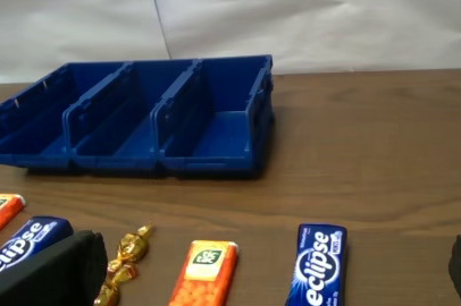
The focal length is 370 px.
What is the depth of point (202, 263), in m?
0.284
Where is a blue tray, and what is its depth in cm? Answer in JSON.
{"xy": [174, 116], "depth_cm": 40.3}
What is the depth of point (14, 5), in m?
0.622
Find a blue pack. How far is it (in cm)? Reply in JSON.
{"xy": [315, 300], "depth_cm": 24.2}
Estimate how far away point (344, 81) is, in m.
0.584
